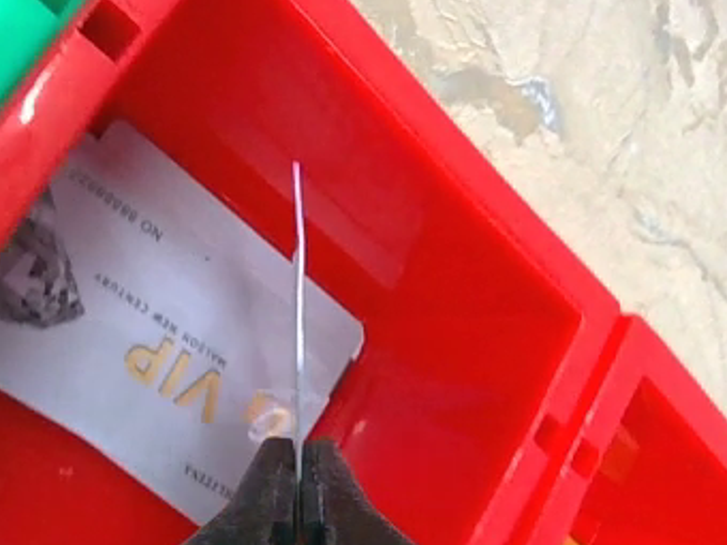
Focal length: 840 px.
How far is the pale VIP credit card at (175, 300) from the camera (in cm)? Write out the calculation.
Actual span ≈ 6.4 cm
Endpoints: (77, 435), (236, 218)
Span in pixels = √((236 - 77)² + (435 - 218)²) = 269 px
Distance = focal length × actual span / span in pixels = 840 × 6.4 / 269 = 20.0 cm
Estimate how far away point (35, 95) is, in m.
0.114
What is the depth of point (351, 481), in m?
0.119
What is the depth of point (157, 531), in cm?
20.6
